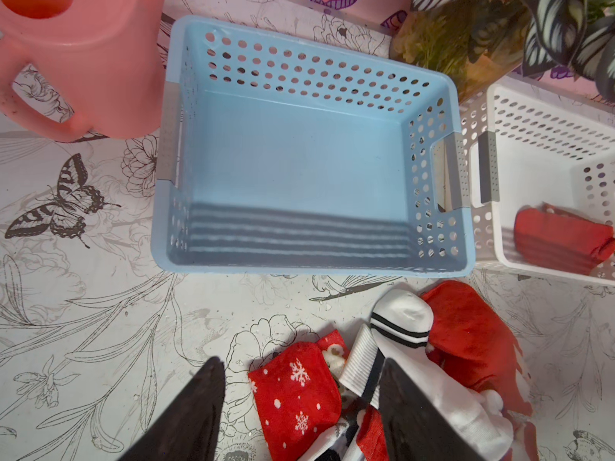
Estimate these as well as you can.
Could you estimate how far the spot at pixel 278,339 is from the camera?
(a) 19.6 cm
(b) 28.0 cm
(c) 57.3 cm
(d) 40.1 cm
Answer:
b
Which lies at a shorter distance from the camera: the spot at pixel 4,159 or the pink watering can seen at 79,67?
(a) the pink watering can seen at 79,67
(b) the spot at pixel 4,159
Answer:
a
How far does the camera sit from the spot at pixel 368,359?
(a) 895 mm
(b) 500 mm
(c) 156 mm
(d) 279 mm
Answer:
d
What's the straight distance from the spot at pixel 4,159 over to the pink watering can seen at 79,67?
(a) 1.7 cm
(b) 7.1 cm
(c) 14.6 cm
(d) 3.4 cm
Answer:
c
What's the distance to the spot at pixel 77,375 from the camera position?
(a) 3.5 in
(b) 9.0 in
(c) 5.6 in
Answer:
b
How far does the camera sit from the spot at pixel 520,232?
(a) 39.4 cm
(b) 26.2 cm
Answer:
a
